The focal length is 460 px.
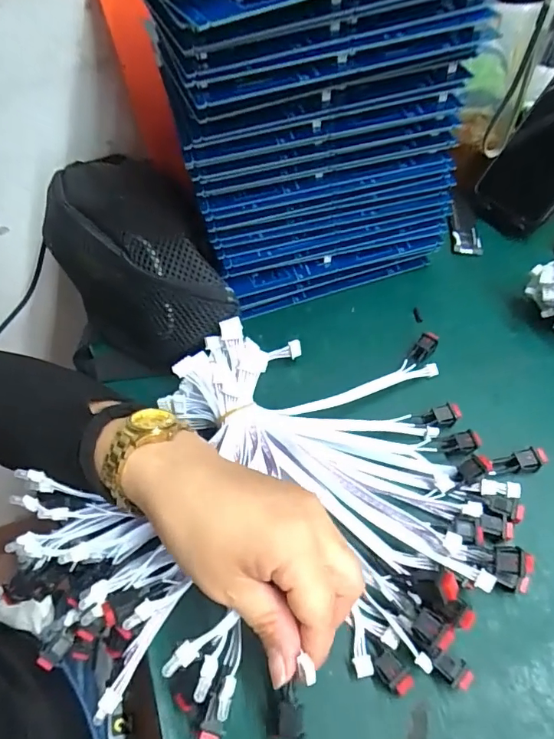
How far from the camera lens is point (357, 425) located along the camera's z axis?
0.310 meters

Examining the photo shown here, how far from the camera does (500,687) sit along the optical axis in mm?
230

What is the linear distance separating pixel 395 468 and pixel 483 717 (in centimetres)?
13.5

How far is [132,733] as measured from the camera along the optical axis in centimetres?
31.2

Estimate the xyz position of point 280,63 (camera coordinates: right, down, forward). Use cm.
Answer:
(0.2, -16.6, 25.5)

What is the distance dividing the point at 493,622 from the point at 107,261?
0.328m

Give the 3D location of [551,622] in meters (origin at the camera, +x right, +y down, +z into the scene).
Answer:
(0.150, 0.139, 0.246)

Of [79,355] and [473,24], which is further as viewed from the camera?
[79,355]

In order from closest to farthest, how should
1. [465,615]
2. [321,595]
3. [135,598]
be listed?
[321,595] → [465,615] → [135,598]

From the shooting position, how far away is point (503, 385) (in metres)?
0.334

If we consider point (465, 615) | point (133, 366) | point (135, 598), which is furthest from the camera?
point (133, 366)

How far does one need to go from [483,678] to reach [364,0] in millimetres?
356

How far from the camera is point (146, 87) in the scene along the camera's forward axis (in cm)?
57.8

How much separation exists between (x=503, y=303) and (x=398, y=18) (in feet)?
0.739

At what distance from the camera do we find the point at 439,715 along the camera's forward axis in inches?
8.89

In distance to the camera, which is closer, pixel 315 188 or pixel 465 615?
pixel 465 615

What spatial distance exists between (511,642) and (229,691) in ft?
0.495

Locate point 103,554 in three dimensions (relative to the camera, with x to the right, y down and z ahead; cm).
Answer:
(-10.7, 11.4, 28.4)

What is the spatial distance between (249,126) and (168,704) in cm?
32.9

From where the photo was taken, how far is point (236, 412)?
0.985ft

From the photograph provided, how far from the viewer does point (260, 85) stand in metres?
0.257

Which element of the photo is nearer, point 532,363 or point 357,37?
point 357,37

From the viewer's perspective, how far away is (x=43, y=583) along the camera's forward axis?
0.958ft
